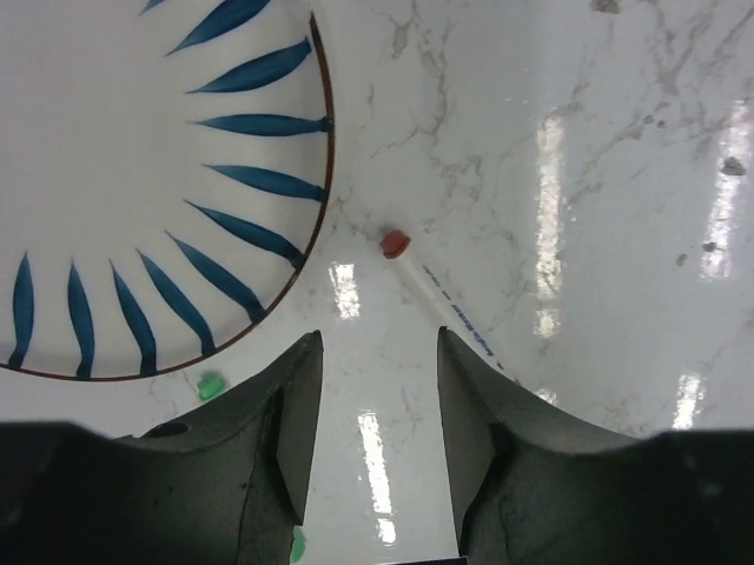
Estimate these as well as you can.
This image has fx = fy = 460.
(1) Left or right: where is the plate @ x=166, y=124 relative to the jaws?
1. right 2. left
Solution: 2
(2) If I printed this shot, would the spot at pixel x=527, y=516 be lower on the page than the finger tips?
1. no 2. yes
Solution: 2
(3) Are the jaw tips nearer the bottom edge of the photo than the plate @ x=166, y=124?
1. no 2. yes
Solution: 2
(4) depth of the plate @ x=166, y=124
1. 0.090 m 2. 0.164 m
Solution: 2
